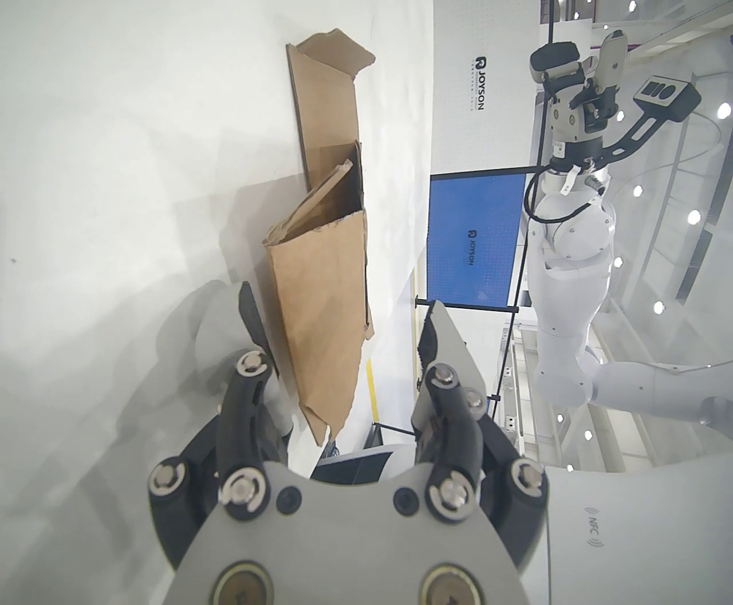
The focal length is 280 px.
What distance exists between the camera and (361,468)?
49.0 centimetres

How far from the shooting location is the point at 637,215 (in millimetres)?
4598

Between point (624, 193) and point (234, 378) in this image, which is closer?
point (234, 378)

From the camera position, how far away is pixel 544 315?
46.3 centimetres

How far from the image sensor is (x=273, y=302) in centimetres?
14.2

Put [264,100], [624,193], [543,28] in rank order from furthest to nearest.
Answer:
[624,193], [543,28], [264,100]

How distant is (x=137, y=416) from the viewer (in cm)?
8.4

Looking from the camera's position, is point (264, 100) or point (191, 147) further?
point (264, 100)

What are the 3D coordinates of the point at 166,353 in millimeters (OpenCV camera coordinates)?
(-62, 16, 91)

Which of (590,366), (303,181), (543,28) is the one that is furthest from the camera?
(543,28)

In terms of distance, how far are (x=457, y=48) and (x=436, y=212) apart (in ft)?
4.638

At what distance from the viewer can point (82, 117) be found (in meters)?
0.061

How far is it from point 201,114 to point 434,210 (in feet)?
10.568

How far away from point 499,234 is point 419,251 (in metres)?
2.772

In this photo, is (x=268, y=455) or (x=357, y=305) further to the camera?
(x=357, y=305)

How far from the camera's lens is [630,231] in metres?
4.770

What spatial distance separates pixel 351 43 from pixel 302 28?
0.027 meters

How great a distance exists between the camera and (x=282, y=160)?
0.442 ft

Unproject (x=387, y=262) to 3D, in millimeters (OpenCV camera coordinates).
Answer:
(47, -57, 346)

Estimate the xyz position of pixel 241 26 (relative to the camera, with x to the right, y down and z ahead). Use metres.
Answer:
(-0.043, -0.110, 0.099)

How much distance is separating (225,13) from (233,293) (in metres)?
0.104

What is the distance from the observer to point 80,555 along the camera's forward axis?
0.225 ft

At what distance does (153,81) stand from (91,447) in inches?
4.23
